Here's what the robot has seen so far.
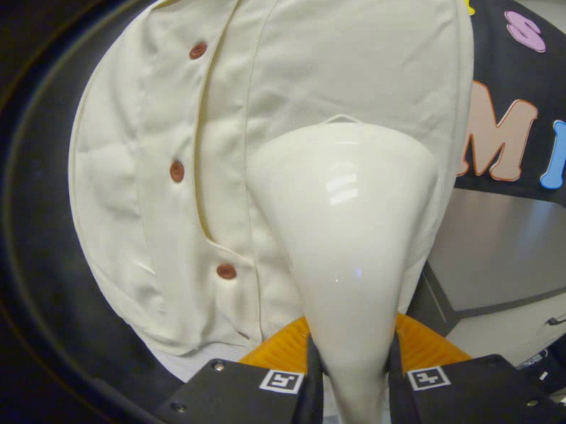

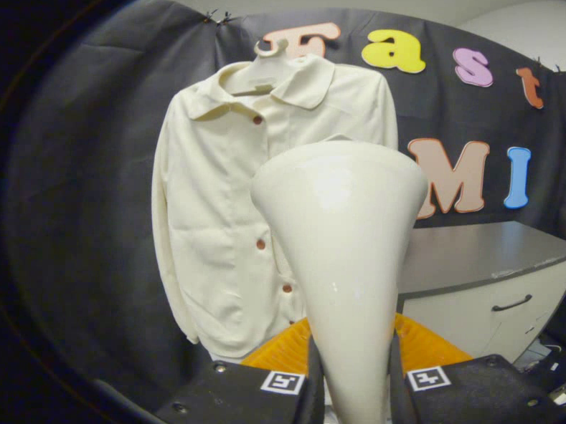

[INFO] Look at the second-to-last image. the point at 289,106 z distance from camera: 0.119 m
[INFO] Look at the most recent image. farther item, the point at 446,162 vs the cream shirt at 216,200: the point at 446,162
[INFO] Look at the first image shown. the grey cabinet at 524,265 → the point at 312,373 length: 0.226 m
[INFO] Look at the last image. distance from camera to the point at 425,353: 0.071 m
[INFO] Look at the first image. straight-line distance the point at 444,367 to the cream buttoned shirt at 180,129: 0.201 m
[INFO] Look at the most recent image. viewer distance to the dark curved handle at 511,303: 0.225 m
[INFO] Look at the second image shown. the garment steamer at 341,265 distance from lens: 0.097 m
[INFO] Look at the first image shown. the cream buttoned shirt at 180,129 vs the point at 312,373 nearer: the point at 312,373
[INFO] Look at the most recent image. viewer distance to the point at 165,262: 0.374 m
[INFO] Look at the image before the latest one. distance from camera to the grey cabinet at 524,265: 0.123 m
